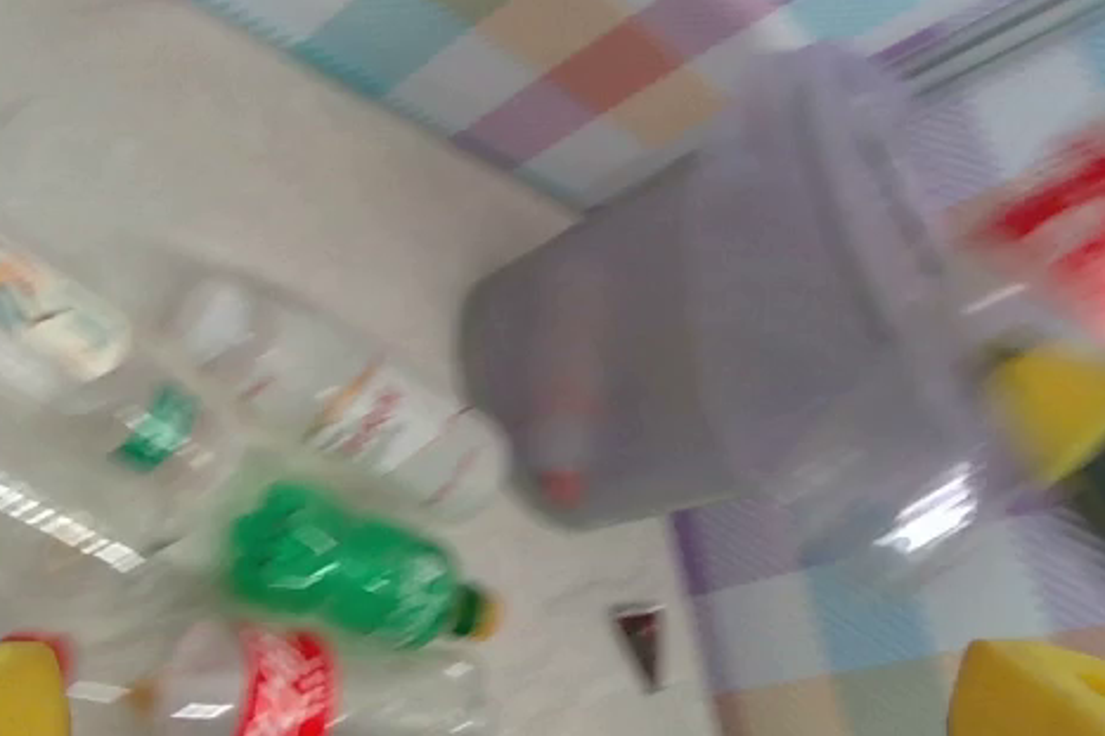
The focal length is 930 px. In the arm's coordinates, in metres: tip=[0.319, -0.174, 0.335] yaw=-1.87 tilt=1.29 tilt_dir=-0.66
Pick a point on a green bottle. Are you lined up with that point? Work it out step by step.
Green bottle: at (306, 557)
Where the gripper would land, going straight down: left of the picture
Gap right in the picture ≈ 0.176 m
Gap up in the picture ≈ 0.154 m
Picture right, in the arm's axes = (cos(yaw), sin(yaw)) = (cos(-1.87), sin(-1.87)) = (-0.295, -0.956)
Picture up, in the arm's axes = (-sin(yaw), cos(yaw)) = (0.956, -0.295)
Move = gap right × picture right + gap up × picture up = 0.176 × (-0.295, -0.956) + 0.154 × (0.956, -0.295) = (0.095, -0.214) m
New position = tip + move = (0.319, -0.174) + (0.095, -0.214) = (0.414, -0.388) m
Distance to move = √(0.095² + (-0.214)²) = 0.234 m
Lined up (within 0.02 m)? 0.234 ≥ 0.02, so no
